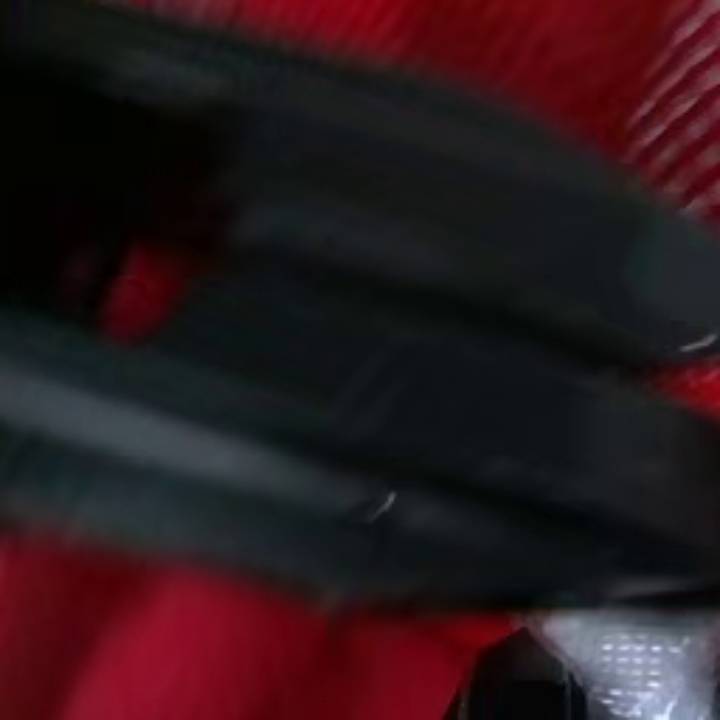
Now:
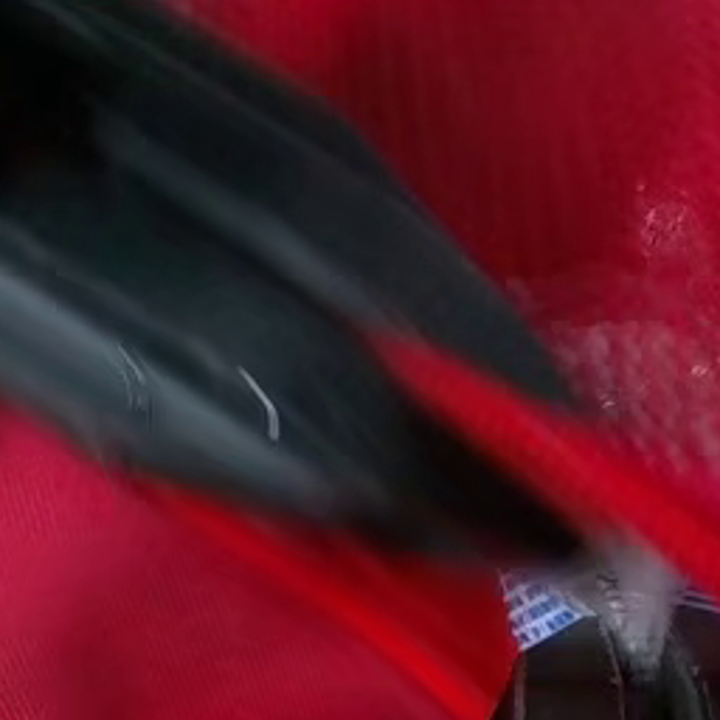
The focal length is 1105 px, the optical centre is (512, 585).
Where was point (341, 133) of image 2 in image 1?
moved
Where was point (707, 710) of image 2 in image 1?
on the gripper
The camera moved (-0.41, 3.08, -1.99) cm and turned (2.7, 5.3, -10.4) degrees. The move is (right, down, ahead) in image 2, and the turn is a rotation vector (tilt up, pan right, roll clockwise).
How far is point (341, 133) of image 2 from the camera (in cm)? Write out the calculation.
In image 1: it moved, so can't triangulate
Depth ≈ 9.8 cm
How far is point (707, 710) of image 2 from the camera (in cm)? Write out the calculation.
In image 1: it moves with the camera, so can't triangulate
Depth ≈ 7.3 cm
